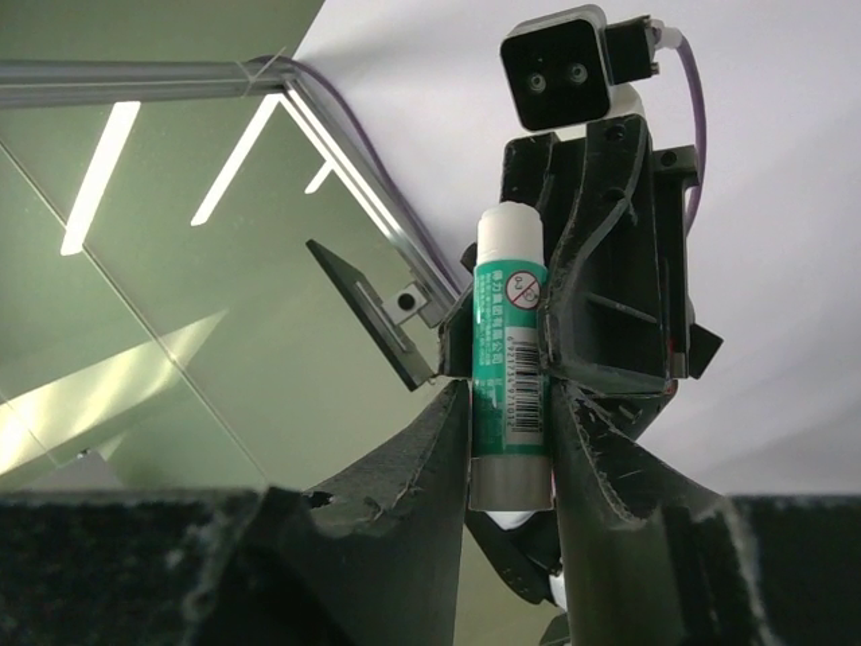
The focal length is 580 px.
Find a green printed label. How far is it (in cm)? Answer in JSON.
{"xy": [507, 279], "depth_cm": 14.3}
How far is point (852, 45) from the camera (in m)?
0.492
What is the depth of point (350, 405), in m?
1.240
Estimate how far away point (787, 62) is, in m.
0.516
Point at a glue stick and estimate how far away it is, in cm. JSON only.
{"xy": [507, 454], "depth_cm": 12.8}
